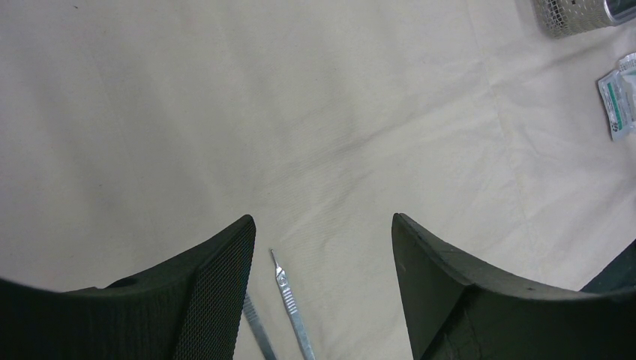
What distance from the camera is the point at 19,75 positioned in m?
0.205

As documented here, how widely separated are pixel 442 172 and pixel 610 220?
1.055 ft

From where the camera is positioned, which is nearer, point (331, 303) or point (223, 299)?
point (223, 299)

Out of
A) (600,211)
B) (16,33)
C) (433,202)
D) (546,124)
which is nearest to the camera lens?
(16,33)

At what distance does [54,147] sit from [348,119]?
221 mm

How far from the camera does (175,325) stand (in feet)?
0.227

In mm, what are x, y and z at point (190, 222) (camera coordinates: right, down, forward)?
(-101, 32, 246)

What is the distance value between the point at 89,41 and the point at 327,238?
9.09 inches

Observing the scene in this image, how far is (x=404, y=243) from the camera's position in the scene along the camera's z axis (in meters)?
0.124

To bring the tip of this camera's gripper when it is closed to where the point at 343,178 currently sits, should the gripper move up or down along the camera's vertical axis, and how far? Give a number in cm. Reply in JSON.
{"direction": "up", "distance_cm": 2.1}

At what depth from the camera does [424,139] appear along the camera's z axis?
33.1 centimetres

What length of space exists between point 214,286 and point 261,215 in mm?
176

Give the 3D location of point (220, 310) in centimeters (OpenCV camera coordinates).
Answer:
(-3.1, 4.0, 9.8)

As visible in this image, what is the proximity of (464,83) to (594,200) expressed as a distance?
27.9cm

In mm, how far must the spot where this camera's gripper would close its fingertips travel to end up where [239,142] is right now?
138

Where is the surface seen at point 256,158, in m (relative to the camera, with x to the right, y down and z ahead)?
(-0.055, -0.017, 0.264)

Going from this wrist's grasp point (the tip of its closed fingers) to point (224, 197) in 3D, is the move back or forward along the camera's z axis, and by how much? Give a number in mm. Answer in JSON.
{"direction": "forward", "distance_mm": 106}

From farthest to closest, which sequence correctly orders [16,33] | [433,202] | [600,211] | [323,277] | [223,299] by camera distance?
[600,211] → [433,202] → [323,277] → [16,33] → [223,299]

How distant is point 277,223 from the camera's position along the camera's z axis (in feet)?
0.893

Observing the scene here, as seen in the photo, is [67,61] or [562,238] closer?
[67,61]

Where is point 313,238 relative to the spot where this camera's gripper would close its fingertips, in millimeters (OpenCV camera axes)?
(-8, 32, 136)

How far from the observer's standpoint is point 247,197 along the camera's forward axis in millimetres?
262

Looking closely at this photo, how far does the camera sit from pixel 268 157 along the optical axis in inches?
10.56

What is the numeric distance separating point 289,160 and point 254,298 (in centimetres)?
11.8

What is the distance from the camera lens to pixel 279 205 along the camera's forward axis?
0.273 meters

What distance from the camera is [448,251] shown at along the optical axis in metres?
0.098

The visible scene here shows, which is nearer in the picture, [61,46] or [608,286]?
[61,46]
